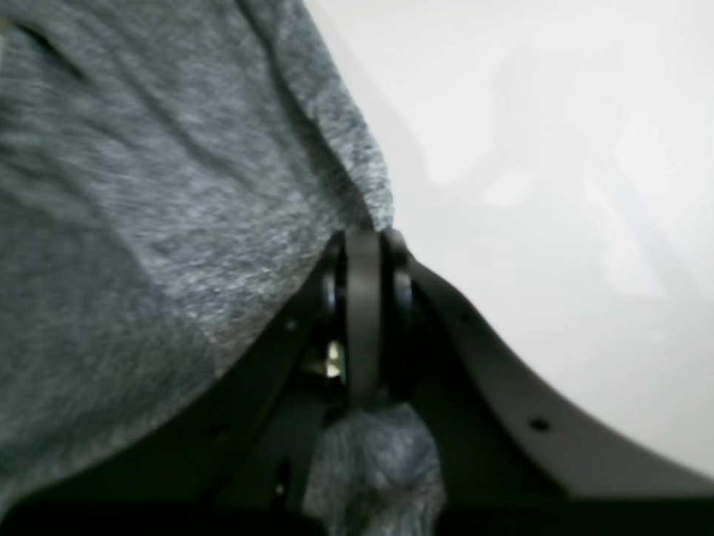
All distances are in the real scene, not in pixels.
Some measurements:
measured distance point (650, 409) to point (680, 140)	0.10 m
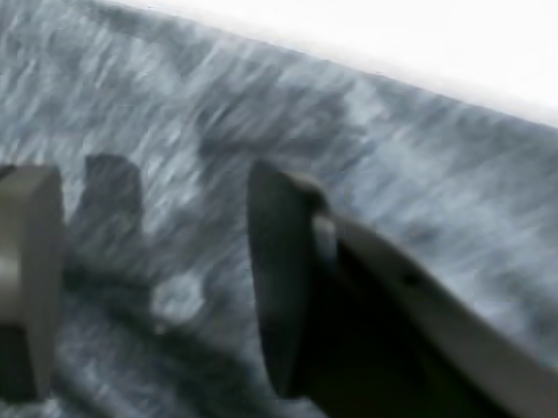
measured distance point (239, 125) to point (348, 377)	0.12 m
